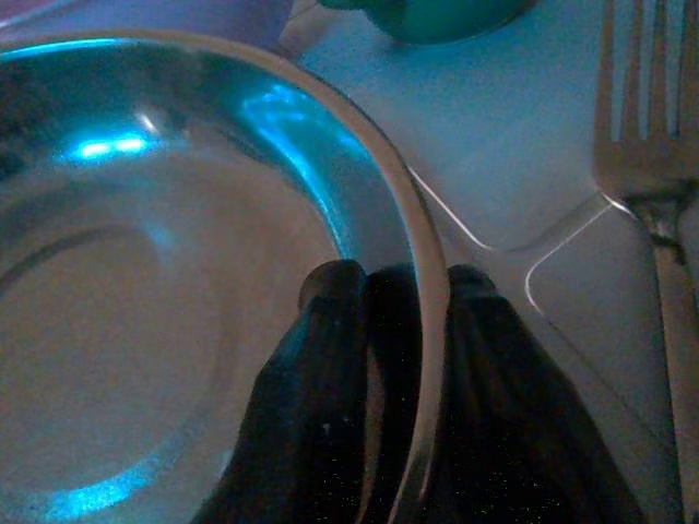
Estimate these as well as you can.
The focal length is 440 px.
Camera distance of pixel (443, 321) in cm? 7.6cm
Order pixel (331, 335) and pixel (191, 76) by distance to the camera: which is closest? Pixel (331, 335)
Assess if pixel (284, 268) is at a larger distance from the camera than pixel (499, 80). No
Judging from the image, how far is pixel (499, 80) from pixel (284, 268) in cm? 9.9cm
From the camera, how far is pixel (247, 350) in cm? 11.0cm
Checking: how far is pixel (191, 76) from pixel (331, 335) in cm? 9.8cm
